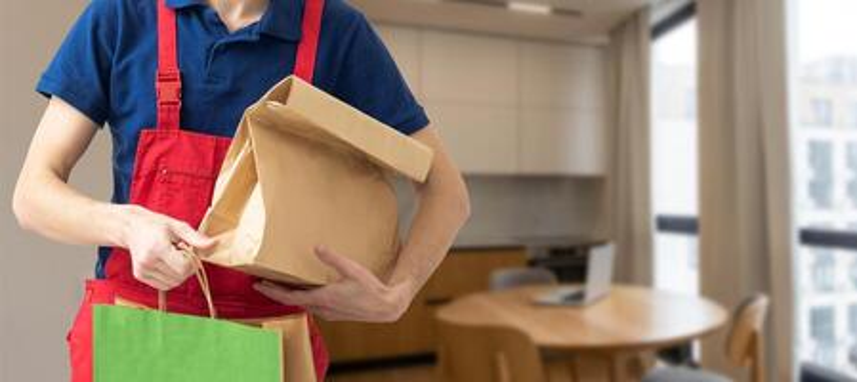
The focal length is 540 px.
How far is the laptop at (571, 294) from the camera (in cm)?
247.5
